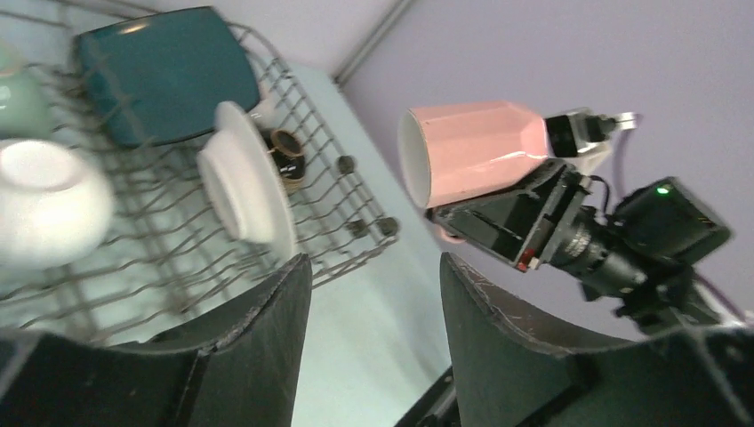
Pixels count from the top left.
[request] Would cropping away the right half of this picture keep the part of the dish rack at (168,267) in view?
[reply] Yes
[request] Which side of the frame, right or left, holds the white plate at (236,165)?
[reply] Left
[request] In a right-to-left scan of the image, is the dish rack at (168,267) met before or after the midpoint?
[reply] After
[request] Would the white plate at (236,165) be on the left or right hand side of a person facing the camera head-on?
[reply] Right
